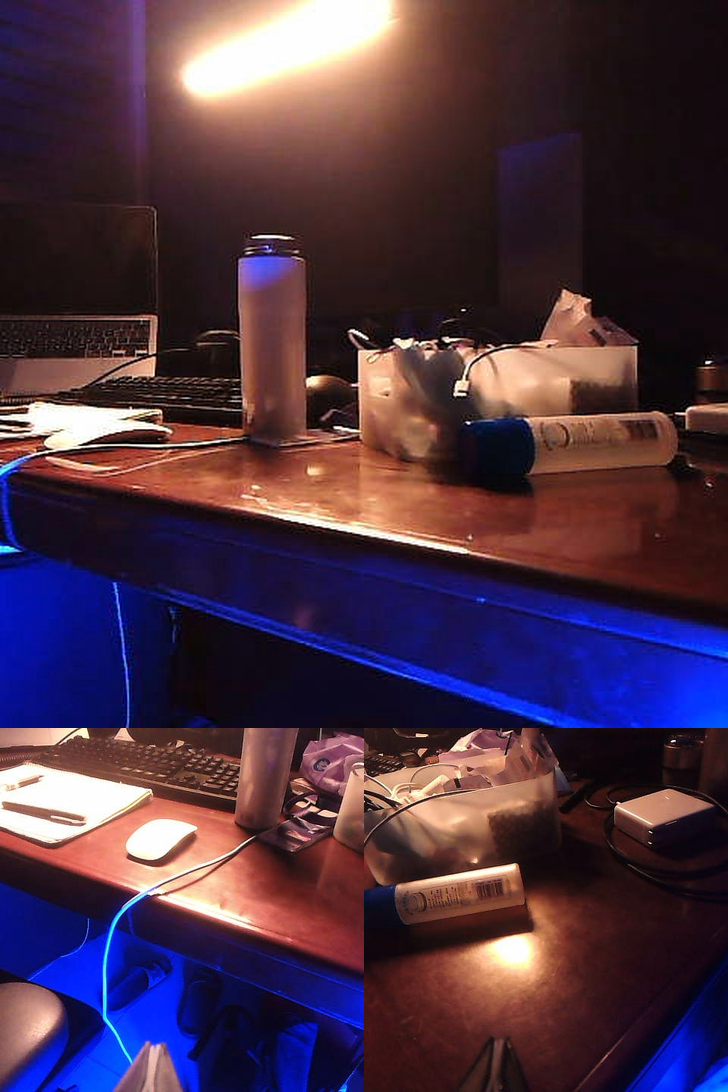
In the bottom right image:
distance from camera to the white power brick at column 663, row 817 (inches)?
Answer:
That's 14.3 inches.
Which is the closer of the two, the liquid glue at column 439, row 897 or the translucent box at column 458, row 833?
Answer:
The liquid glue is closer to the camera.
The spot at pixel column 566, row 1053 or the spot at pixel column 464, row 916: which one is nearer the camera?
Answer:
I'd say the spot at pixel column 566, row 1053.
